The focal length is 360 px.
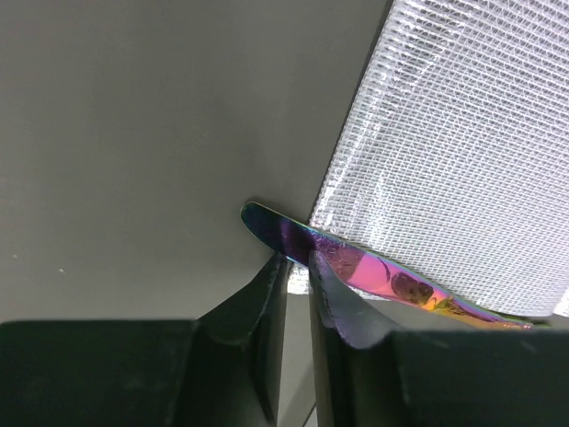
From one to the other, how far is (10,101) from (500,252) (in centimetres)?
19.7

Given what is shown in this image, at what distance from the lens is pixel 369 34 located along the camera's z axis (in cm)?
11.0

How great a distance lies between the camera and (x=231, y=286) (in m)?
0.14

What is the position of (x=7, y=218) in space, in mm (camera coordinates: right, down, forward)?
(-87, 2, 114)

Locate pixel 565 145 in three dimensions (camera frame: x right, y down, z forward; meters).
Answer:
(0.118, -0.028, 0.145)

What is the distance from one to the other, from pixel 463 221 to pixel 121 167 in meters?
0.14

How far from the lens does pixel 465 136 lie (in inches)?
5.26

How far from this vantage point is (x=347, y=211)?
0.455 feet

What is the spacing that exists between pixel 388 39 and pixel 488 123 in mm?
54

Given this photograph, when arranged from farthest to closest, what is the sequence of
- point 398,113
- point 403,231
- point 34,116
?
1. point 403,231
2. point 398,113
3. point 34,116

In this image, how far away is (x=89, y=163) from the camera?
0.11 m

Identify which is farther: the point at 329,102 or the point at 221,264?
the point at 221,264

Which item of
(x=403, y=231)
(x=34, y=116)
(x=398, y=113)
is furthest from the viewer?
(x=403, y=231)

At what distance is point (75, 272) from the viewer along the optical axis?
0.419 feet

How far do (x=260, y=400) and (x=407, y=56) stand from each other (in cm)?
10.8

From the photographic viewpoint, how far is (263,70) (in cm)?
10.9

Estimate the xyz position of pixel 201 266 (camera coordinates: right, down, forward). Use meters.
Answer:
(-0.031, 0.020, 0.137)

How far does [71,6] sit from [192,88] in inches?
1.37

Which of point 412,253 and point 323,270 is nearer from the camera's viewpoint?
point 323,270

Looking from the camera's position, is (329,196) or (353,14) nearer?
(353,14)

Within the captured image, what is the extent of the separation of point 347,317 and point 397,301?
9.6 centimetres

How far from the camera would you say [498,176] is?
14.6 cm

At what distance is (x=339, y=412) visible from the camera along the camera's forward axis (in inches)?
2.46
